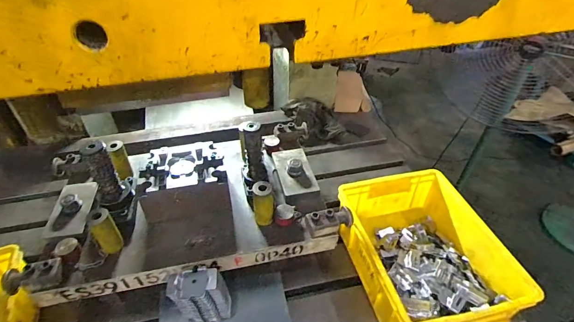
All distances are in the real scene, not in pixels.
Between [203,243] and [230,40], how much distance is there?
50.4 centimetres

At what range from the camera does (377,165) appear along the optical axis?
3.426 feet

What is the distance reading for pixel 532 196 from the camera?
95.27 inches

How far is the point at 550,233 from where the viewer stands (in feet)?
7.664

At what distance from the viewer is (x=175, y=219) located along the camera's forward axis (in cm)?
72.4

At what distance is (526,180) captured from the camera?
2430 millimetres

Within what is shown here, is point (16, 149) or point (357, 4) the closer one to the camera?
point (357, 4)

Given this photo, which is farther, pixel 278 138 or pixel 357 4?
pixel 278 138

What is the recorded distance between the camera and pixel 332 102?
1.219 m

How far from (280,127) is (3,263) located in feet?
2.219

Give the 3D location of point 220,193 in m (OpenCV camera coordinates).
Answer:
(-0.148, 0.071, 0.737)

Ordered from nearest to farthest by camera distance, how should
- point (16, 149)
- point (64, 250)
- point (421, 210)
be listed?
1. point (64, 250)
2. point (421, 210)
3. point (16, 149)

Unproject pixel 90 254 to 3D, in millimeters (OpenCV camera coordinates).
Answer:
(-399, 189, 668)

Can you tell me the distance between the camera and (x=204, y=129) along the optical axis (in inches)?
42.15

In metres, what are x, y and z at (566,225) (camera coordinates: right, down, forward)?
(1.813, 0.421, 2.288)

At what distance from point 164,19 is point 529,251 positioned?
2844 millimetres

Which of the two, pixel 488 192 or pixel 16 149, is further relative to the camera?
pixel 488 192

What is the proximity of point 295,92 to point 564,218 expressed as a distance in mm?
2207

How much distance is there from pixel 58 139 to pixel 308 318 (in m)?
0.925

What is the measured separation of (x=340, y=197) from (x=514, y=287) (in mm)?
370

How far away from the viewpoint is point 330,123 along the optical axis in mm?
1147

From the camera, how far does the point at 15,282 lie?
0.579m

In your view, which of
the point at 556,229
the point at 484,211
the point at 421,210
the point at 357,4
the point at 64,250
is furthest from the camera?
the point at 484,211
